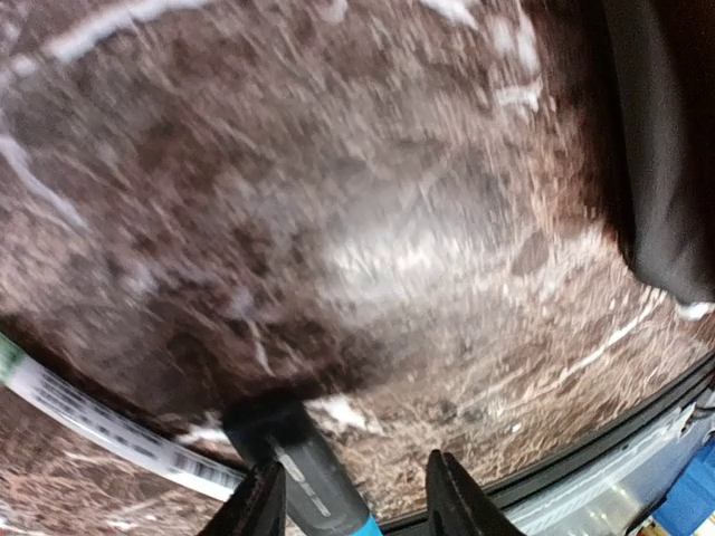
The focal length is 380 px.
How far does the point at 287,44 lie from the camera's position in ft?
0.237

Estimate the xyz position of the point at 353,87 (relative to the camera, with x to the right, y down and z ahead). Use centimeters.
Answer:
(0.1, -4.1, 8.0)

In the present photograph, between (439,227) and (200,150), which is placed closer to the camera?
(200,150)

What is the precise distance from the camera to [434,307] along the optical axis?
0.364 ft

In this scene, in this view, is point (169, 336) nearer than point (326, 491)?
Yes

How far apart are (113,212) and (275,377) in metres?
0.062

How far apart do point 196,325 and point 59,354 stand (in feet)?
0.142

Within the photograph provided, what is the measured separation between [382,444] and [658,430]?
31.1 centimetres

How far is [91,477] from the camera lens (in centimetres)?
10.2

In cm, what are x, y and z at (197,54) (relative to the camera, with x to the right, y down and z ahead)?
(-3.2, -4.6, 6.8)

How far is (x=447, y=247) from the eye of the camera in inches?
4.11

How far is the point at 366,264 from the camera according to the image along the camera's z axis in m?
0.099

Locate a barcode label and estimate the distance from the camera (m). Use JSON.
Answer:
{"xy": [101, 424], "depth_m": 0.085}

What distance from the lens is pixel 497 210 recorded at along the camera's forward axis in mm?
104

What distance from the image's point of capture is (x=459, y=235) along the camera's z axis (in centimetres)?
10.4

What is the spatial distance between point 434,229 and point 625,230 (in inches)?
3.68

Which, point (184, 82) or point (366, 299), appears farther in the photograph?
point (366, 299)

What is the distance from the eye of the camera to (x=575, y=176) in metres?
0.108
